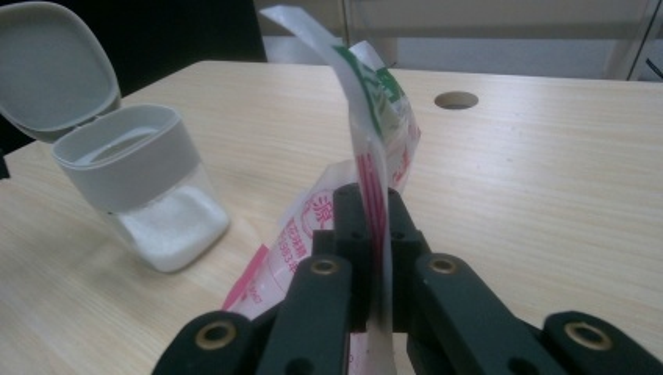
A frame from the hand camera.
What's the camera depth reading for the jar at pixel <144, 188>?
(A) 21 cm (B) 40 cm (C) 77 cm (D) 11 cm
(A) 21 cm
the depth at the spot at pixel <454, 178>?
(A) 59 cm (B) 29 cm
(B) 29 cm
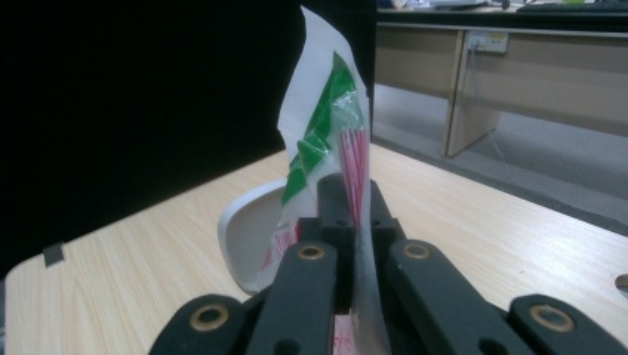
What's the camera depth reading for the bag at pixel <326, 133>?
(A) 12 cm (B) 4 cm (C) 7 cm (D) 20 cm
(A) 12 cm
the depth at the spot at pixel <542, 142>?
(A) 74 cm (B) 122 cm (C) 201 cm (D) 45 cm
(C) 201 cm
